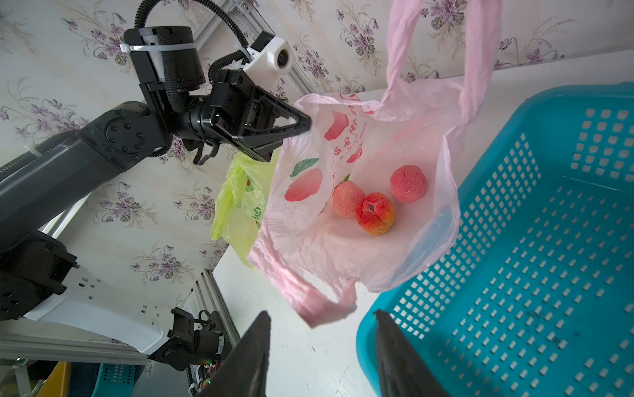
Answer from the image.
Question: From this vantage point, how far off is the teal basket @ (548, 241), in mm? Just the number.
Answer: 265

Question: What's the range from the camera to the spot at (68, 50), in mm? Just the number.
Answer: 508

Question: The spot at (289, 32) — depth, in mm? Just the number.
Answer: 691

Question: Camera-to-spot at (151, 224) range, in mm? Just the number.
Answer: 674

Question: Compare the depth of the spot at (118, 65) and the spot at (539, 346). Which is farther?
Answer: spot at (118, 65)

